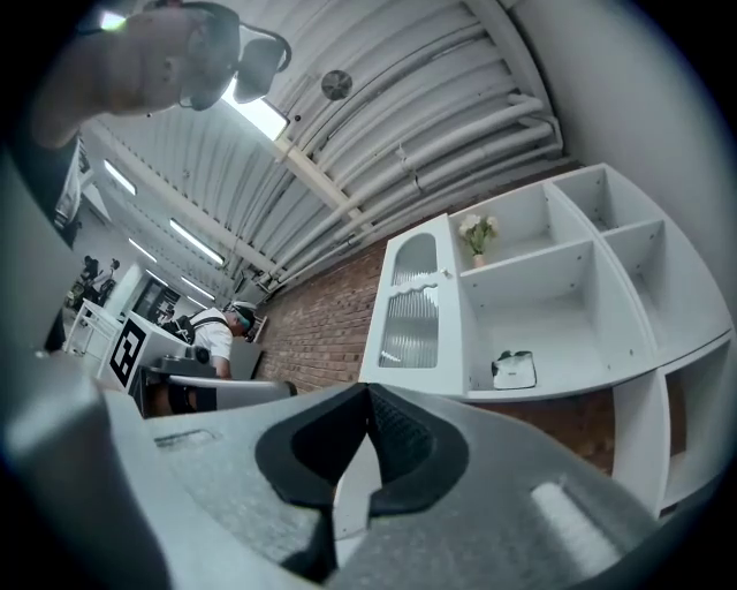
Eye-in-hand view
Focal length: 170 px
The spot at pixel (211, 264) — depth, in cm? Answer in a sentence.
Seen from the camera, the spot at pixel (211, 264) lies at a depth of 361.6 cm.
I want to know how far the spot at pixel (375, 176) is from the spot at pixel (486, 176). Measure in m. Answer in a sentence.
The distance separating the spot at pixel (375, 176) and the spot at pixel (486, 176) is roughly 1.015 m.
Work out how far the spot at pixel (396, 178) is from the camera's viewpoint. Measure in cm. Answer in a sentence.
The spot at pixel (396, 178) lies at roughly 116.0 cm from the camera.
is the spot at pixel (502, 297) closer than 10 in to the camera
no
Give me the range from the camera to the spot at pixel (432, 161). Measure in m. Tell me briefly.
The spot at pixel (432, 161) sits 1.067 m from the camera.
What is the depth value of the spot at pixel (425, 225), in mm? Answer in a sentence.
Measured from the camera, the spot at pixel (425, 225) is 727 mm away.
